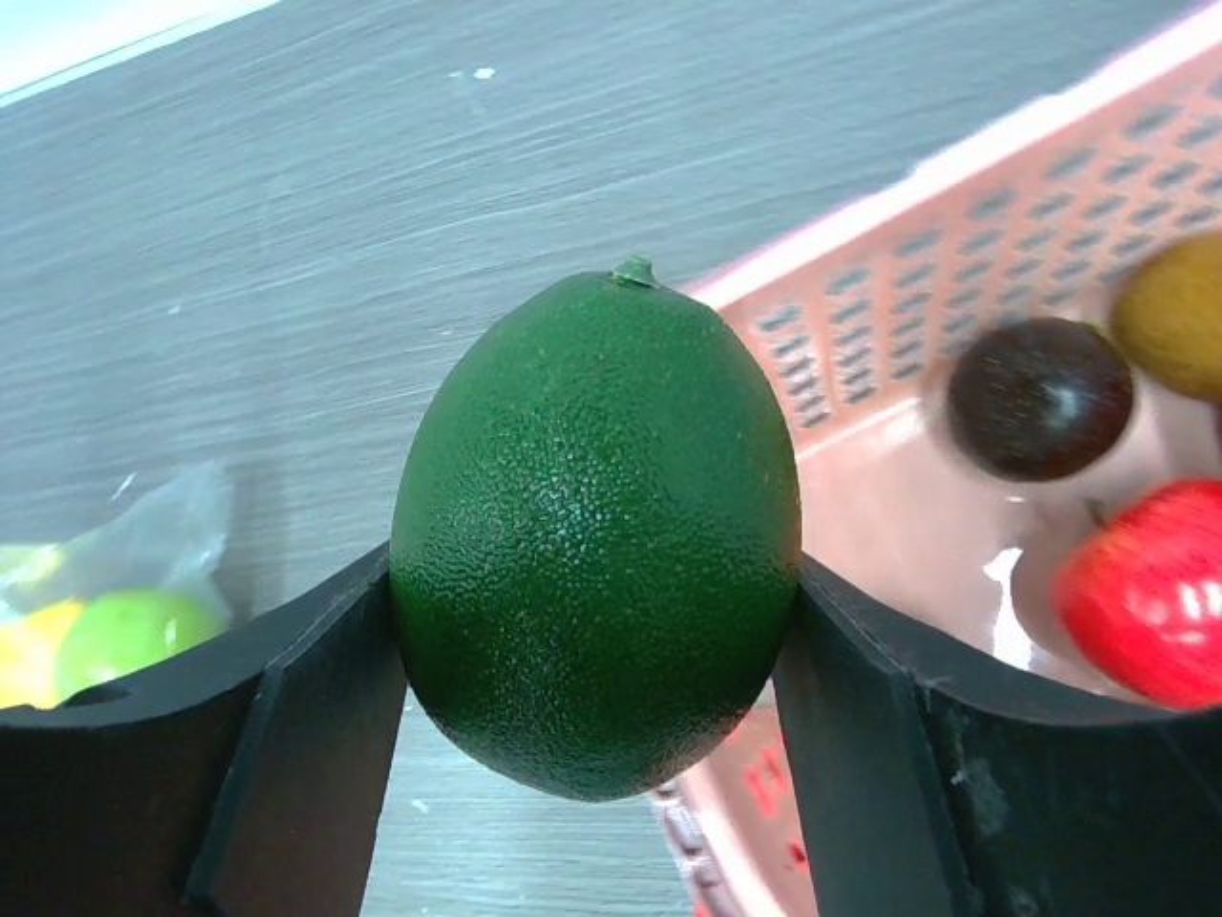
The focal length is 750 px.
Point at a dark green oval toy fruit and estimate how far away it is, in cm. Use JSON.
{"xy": [596, 480], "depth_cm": 9.8}
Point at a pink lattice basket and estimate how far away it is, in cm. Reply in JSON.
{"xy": [955, 270], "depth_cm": 24.5}
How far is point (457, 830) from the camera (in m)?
0.39
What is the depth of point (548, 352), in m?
0.11
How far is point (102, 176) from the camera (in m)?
0.55
